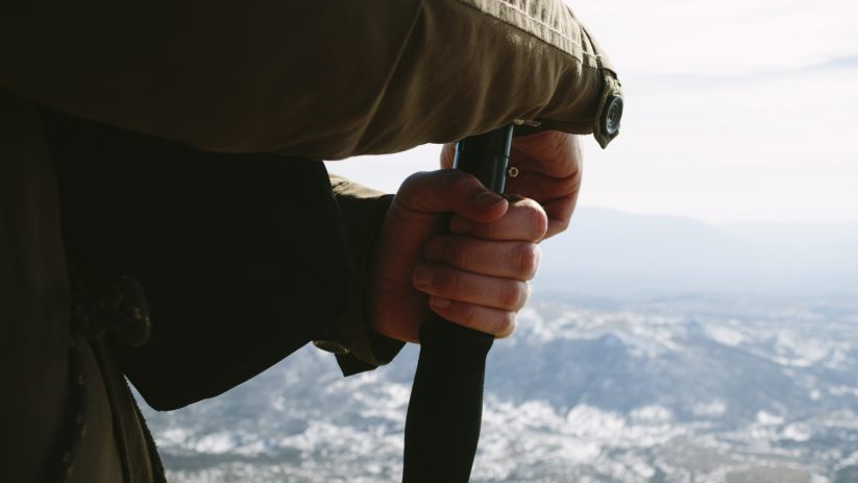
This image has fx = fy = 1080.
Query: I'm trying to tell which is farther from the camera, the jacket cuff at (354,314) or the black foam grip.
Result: the jacket cuff
